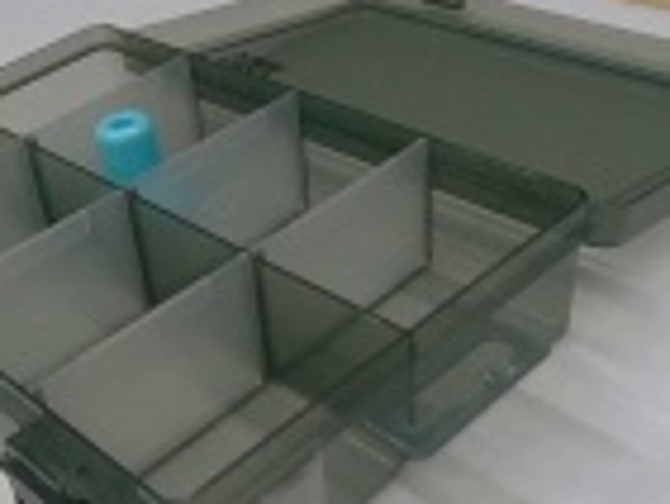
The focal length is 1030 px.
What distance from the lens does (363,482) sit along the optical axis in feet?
0.73

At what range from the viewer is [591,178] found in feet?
1.07

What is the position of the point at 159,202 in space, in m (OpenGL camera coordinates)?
(-0.048, 0.013, -0.279)

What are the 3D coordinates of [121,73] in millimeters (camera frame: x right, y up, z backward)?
(-76, 62, -363)

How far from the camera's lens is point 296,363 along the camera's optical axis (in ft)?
0.81

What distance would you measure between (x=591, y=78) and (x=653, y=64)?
2.1 cm

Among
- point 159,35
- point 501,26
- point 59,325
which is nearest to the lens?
point 59,325

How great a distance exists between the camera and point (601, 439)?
9.50 inches

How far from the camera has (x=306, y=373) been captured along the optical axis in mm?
247

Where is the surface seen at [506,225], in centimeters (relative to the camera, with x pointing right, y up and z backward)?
(4.2, 0.6, -27.1)

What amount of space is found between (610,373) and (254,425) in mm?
88

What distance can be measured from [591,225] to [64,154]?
154 mm

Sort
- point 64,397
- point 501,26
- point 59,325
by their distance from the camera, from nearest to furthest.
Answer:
point 64,397
point 59,325
point 501,26

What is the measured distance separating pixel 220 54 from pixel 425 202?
142 millimetres

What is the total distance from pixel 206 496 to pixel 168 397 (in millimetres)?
58

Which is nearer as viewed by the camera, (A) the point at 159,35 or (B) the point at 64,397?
(B) the point at 64,397

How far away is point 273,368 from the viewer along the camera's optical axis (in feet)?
0.84

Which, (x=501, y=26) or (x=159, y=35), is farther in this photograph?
(x=501, y=26)

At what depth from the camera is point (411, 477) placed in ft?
0.77

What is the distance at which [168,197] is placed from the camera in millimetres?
281

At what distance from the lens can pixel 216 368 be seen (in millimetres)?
243

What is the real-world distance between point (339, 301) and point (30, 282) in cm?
8.3

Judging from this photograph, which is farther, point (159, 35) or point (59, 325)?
point (159, 35)
